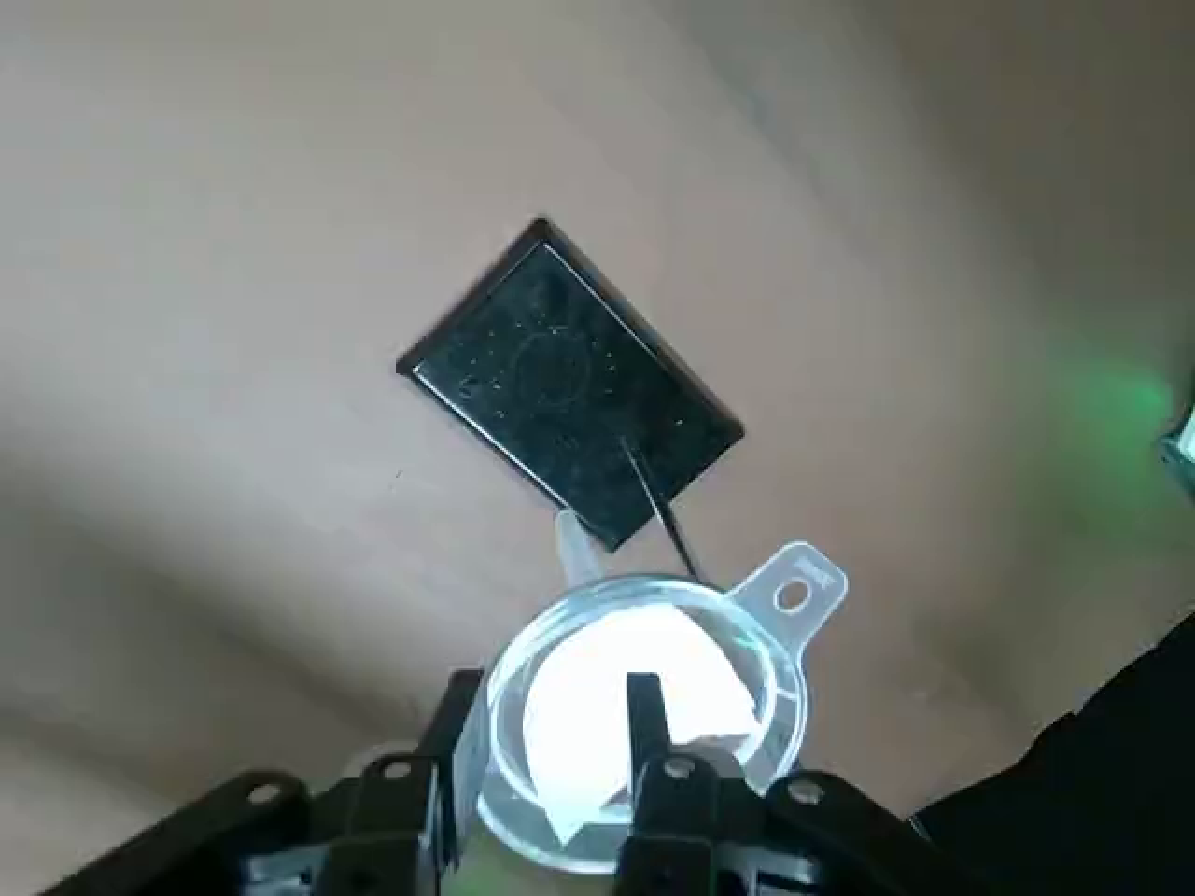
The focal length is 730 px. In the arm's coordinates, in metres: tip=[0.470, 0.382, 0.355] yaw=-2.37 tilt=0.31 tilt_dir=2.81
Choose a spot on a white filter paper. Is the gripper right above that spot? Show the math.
White filter paper: pixel (576, 738)
Spot straight below the gripper: (552, 647)
Offset right in the picture ≈ 0.005 m
Offset up in the picture ≈ -0.024 m
Picture right, in the arm's axes = (cos(yaw), sin(yaw)) = (cos(-2.37), sin(-2.37)) = (-0.717, -0.697)
Picture up, in the arm's axes = (-sin(yaw), cos(yaw)) = (0.697, -0.717)
Move = offset right × picture right + offset up × picture up = 0.005 × (-0.717, -0.697) + (-0.024) × (0.697, -0.717) = (-0.020, 0.014) m
Goal = tip + move = (0.470, 0.382) + (-0.020, 0.014) = (0.450, 0.396) m
Distance to move = √((-0.020)² + 0.014²) = 0.024 m
Lined up (within 0.02 m)? 0.024 ≥ 0.02, so no
